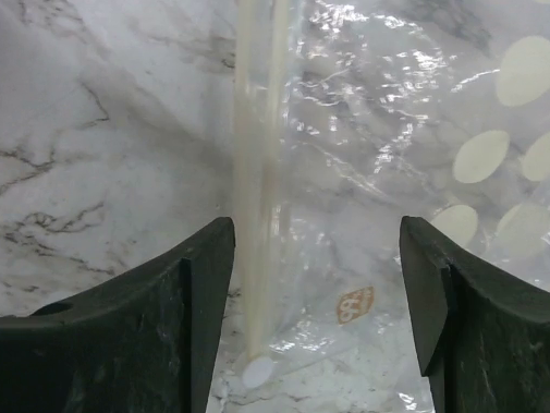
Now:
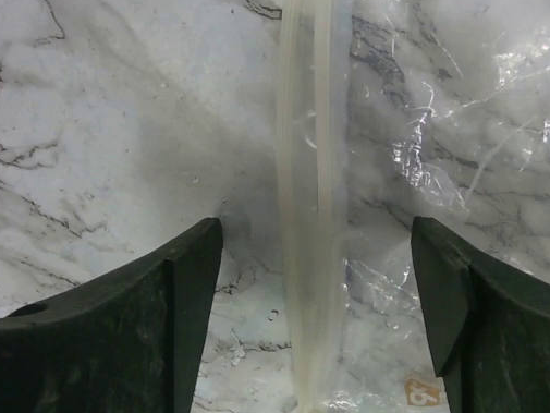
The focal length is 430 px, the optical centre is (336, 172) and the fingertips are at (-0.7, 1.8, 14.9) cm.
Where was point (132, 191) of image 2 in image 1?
[167, 229]
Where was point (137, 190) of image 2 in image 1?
[171, 227]
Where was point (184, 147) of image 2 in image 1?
[207, 184]
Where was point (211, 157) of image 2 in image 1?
[229, 187]
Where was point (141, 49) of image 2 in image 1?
[169, 117]
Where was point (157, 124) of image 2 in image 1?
[185, 171]
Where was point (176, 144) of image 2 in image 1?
[201, 183]
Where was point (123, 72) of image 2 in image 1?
[157, 136]
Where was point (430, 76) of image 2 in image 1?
[363, 102]
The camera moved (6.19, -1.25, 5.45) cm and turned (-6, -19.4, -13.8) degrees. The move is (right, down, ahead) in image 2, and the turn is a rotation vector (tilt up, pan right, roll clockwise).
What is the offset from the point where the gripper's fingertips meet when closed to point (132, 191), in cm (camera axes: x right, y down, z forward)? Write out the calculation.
In image 1: (167, 229)
Lens distortion: small
Without the rotation = (167, 229) rotated by (6, 19.4, 13.8) degrees = (317, 159)
Parallax in x = 317 - 132 = 185 px
Pixels from centre = 317 - 336 = -19 px
Depth = (focal length * move right - pixels from centre * move ahead) / parallax = (430 * 6.19 - (-19) * 5.45) / 185 = (2661.7 - (-103.55)) / 185 = 2765.25 / 185 = 14.9 cm
Right of the camera = (x - centre x) * depth / focal length = (132 - 336) * 14.9 / 430 = -7.1 cm
Down from the camera = (y - centre y) * depth / focal length = (191 - 172) * 14.9 / 430 = 0.7 cm
From the fingertips = (right, down, depth) - fingertips = (-7.1, 0.7, 14.9) - (-0.7, 1.8, 14.9) = (-6.4, -1.1, 0.0) cm
Between the fingers? no
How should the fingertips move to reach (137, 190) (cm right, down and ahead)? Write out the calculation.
In image 1: (171, 227)
Lens distortion: small
Without the rotation = (171, 227) rotated by (6, 19.4, 13.8) degrees = (321, 158)
Parallax in x = 321 - 137 = 184 px
Pixels from centre = 321 - 336 = -15 px
Depth = (focal length * move right - pixels from centre * move ahead) / parallax = (430 * 6.19 - (-15) * 5.45) / 184 = (2661.7 - (-81.75)) / 184 = 2743.45 / 184 = 14.9 cm
Right of the camera = (x - centre x) * depth / focal length = (137 - 336) * 14.9 / 430 = -6.9 cm
Down from the camera = (y - centre y) * depth / focal length = (190 - 172) * 14.9 / 430 = 0.6 cm
From the fingertips = (right, down, depth) - fingertips = (-6.9, 0.6, 14.9) - (-0.7, 1.8, 14.9) = (-6.2, -1.2, 0.0) cm
Between the fingers? no
